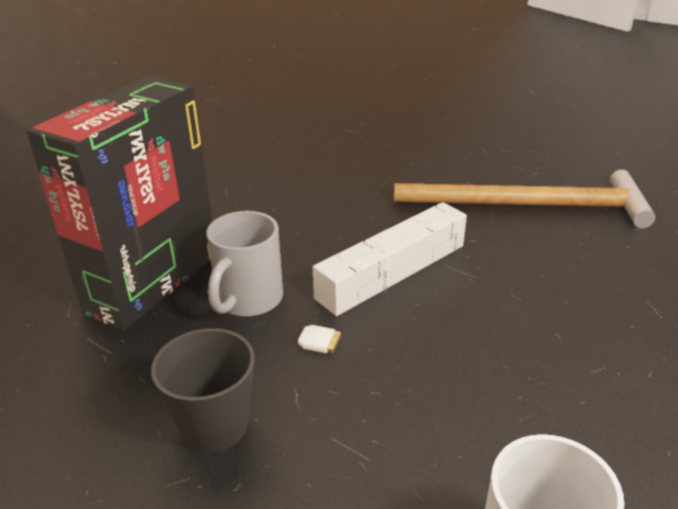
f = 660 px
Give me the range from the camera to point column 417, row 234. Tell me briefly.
75.8cm, roughly.
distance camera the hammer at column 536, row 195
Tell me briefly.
About 88.0cm from the camera.
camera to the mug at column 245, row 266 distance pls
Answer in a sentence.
Its depth is about 67.9cm.
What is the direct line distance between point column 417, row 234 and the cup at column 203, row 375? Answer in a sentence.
It's about 29.5cm.
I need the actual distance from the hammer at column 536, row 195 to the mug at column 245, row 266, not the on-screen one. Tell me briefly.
About 42.3cm, straight-line.
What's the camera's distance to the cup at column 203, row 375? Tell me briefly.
Around 59.9cm.
